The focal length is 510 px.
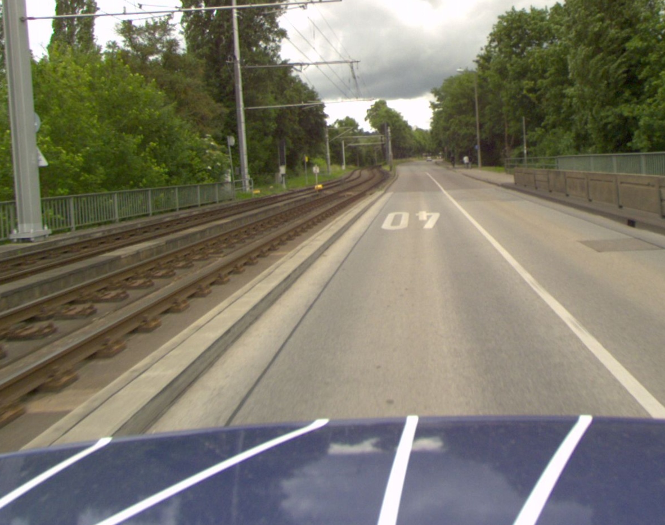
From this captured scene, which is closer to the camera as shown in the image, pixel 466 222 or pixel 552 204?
pixel 466 222

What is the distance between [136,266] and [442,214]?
901 cm

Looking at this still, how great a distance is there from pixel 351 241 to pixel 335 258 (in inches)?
77.9

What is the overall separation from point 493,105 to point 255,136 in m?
29.7

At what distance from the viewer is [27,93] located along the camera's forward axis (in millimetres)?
12759

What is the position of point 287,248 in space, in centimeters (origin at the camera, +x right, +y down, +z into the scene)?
(-84, -33, 1085)

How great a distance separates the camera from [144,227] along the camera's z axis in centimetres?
1676

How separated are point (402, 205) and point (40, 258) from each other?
11.3 metres

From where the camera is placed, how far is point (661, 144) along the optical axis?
21030 mm

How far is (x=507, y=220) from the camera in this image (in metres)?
13.1

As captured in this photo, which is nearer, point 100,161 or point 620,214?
point 620,214

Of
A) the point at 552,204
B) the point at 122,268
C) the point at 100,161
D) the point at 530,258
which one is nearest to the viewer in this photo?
the point at 530,258

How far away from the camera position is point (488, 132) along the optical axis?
185 feet

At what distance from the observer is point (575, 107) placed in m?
30.5

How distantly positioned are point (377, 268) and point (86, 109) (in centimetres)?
1475

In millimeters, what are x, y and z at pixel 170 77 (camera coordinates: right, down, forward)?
(-8304, -9675, 27087)

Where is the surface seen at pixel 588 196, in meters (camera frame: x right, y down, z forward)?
(7.03, -1.71, 13.04)

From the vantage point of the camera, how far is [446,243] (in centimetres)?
1023

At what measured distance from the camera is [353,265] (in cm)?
854

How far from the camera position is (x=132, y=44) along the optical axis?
26744 millimetres

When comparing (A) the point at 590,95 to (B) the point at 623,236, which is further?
(A) the point at 590,95

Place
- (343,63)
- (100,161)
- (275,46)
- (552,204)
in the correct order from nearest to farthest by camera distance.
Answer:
(552,204) < (100,161) < (343,63) < (275,46)

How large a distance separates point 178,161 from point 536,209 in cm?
1531
